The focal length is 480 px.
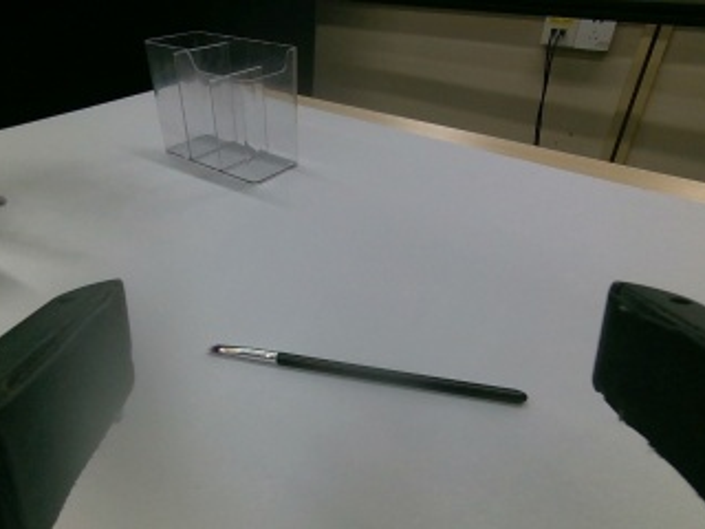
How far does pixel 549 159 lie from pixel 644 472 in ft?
1.243

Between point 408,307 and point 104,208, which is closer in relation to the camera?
point 408,307

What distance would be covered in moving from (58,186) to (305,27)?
112.7 cm

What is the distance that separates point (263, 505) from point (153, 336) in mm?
114

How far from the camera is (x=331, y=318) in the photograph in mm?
264

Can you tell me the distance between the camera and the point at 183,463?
18.8 cm

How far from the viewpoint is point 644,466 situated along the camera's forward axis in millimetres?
198

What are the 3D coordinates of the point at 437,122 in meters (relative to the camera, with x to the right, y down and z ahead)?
(0.281, -0.477, 1.626)

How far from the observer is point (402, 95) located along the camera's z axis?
1.641 m

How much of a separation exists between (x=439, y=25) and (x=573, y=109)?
47.0cm

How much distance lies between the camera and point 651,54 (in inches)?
50.03

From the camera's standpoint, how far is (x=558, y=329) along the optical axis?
0.866ft

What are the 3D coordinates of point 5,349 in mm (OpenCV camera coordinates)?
(-47, 11, 60)

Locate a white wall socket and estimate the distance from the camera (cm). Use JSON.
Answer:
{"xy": [578, 34], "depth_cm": 130.2}

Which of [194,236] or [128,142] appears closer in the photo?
[194,236]

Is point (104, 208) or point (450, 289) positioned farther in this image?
point (104, 208)

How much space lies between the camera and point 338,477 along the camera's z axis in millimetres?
187

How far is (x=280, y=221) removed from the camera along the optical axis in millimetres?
352
